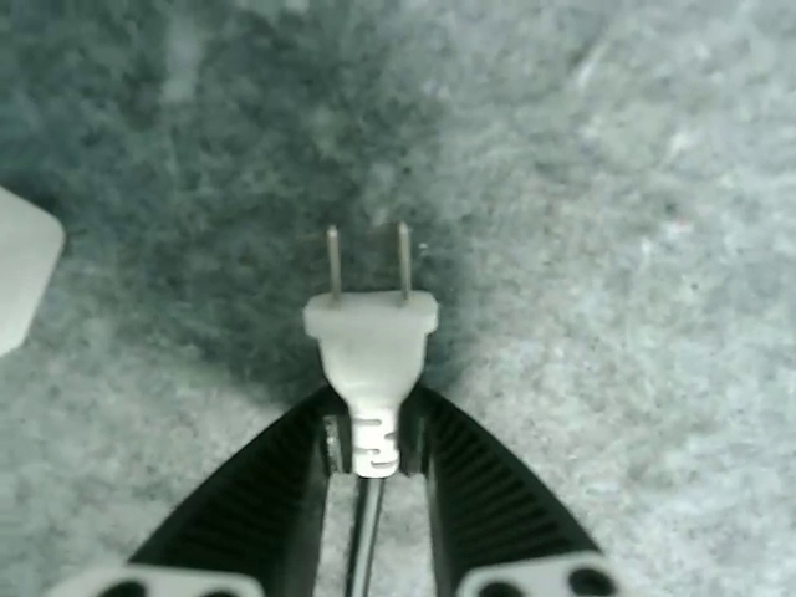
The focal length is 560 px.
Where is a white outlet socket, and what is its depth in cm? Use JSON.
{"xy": [19, 280], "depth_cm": 9.8}
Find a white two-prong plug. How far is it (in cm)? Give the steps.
Location: (371, 336)
Edges: (304, 328), (423, 361)
Apparent size = √((423 - 304)² + (361 - 328)²) = 123 px
Actual size ≈ 2.3 cm
Distance from the camera = focal length · actual size / apparent size = 560 · 2.3 / 123 = 10.5 cm
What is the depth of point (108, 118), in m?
0.10
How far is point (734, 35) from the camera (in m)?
0.10
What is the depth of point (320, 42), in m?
0.09
